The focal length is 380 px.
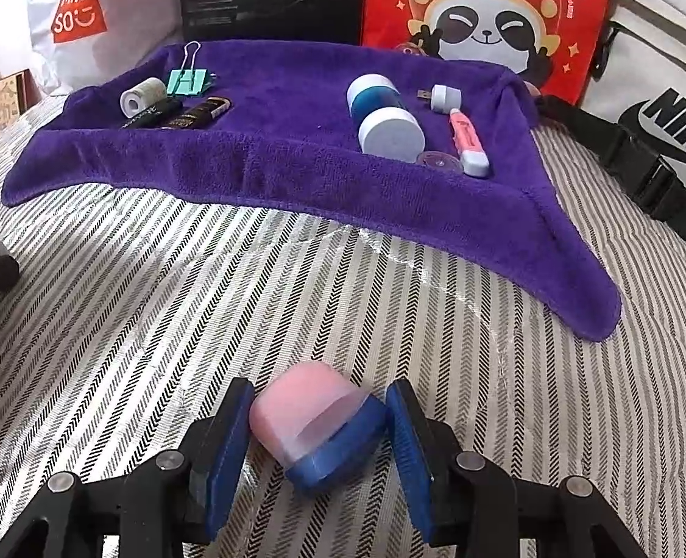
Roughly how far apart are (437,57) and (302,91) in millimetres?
135

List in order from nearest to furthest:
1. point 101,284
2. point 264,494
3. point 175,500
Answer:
point 175,500
point 264,494
point 101,284

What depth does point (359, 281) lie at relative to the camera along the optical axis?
16.0 centimetres

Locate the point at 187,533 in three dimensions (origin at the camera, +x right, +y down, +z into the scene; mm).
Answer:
(-31, 52, 59)

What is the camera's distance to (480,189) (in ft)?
0.489

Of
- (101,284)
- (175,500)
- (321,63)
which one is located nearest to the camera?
(175,500)

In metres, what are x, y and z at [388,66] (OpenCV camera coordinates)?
(0.043, -0.188, 0.292)

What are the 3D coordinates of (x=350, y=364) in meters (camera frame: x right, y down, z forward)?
(0.003, 0.031, 0.134)

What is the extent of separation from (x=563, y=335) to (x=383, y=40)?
0.307m

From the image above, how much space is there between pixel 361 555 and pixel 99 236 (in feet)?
0.637

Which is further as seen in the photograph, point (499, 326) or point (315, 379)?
point (499, 326)

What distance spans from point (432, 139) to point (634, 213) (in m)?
0.172

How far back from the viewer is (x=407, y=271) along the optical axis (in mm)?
164

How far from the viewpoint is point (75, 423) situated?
0.107m

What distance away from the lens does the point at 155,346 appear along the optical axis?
133mm

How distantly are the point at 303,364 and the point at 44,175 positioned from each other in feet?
0.779

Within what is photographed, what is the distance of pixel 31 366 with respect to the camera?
0.119 metres

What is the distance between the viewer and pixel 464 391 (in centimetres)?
12.8

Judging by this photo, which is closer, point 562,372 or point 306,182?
point 562,372

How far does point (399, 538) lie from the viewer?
0.306 feet

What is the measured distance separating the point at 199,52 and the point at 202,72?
6.4 cm

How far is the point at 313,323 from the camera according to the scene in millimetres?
145

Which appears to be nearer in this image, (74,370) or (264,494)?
(264,494)
